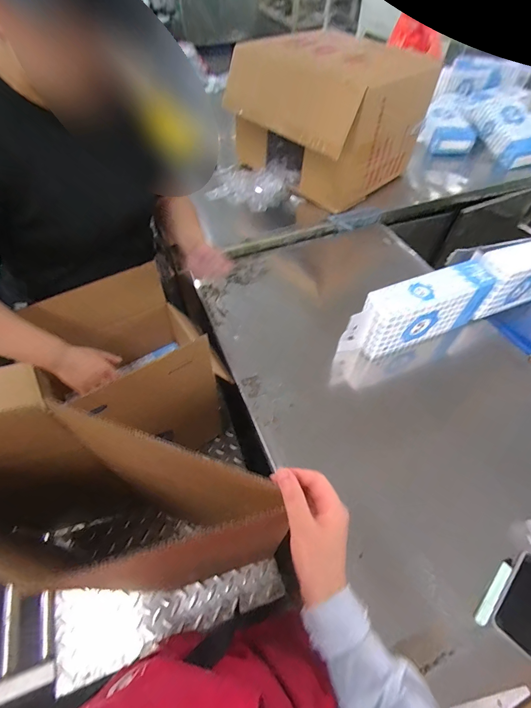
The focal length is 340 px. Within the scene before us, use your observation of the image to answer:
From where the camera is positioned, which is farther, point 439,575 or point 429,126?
point 429,126

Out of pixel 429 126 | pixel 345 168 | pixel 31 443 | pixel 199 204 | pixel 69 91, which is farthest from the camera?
pixel 429 126

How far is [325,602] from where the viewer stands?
0.970 ft

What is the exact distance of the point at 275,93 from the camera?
1.236 meters

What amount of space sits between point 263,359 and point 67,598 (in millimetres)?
706

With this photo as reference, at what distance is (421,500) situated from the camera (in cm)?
65.6

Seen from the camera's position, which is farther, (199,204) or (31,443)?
(199,204)

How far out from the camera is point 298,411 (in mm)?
791

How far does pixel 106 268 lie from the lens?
0.871m

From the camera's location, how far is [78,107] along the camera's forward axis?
67.4cm

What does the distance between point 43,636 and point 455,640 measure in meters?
0.804

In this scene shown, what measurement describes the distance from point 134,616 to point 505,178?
207.4 centimetres

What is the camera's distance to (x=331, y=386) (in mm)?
996

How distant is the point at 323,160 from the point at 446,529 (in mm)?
1080

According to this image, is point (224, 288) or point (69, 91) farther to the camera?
point (224, 288)

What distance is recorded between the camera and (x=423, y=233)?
147.2cm

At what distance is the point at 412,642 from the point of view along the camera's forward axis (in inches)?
21.07

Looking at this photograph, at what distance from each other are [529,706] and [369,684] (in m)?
0.438

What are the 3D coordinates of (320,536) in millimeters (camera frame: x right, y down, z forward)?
(52, 175, 322)

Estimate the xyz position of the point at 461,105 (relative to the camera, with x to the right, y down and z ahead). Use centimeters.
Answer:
(100.5, -127.6, 172.1)

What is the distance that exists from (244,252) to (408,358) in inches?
23.85

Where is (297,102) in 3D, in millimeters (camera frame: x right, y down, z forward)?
(122, -948, 1266)

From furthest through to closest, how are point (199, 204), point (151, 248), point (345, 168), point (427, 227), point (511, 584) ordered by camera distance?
point (427, 227) → point (199, 204) → point (345, 168) → point (151, 248) → point (511, 584)
